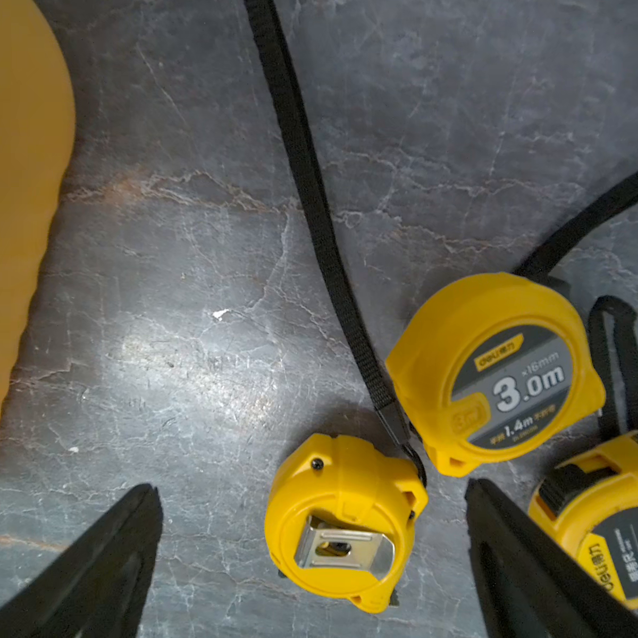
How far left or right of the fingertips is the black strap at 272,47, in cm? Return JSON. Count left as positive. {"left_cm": 1.3}
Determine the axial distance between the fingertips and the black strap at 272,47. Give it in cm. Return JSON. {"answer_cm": 7.7}
